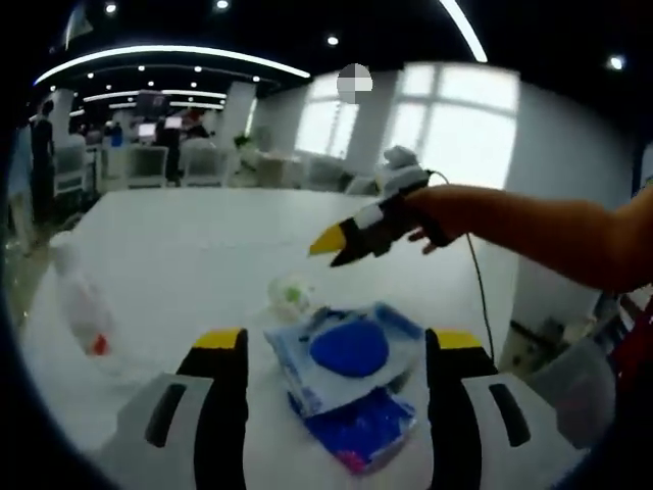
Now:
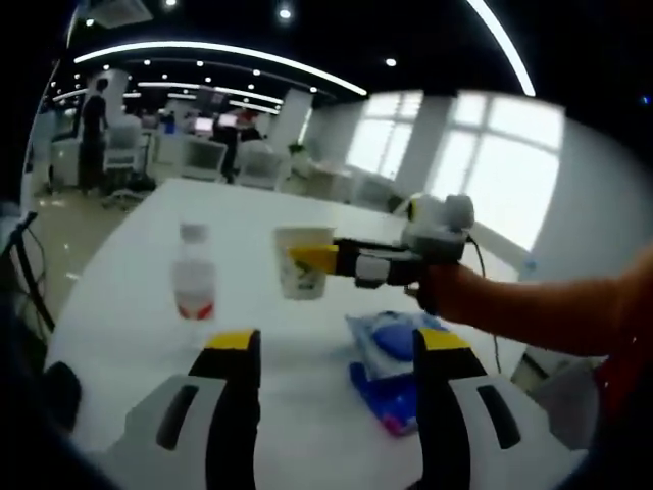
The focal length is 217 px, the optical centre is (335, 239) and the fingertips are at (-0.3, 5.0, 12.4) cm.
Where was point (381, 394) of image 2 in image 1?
[331, 426]
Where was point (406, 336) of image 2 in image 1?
[358, 342]
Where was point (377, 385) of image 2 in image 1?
[321, 418]
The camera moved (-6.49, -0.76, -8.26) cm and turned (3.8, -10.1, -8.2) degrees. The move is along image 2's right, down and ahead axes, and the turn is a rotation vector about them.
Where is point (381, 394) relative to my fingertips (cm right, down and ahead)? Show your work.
Same point in image 1: (331, 426)
Lens distortion: too large to triangulate
Estimated depth ~ 23.1 cm
Right of the camera ~ 6.1 cm
Down from the camera ~ 20.7 cm
From the fingertips = (right, down, depth) - fingertips = (6.1, 20.7, 23.1) - (-0.3, 5.0, 12.4) = (6.4, 15.7, 10.7) cm
Between the fingers? no
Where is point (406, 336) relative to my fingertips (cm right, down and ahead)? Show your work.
Same point in image 1: (358, 342)
Lens distortion: too large to triangulate
Estimated depth ~ 31.0 cm
Right of the camera ~ 11.5 cm
Down from the camera ~ 15.5 cm
From the fingertips = (right, down, depth) - fingertips = (11.5, 15.5, 31.0) - (-0.3, 5.0, 12.4) = (11.8, 10.5, 18.6) cm
Between the fingers? no
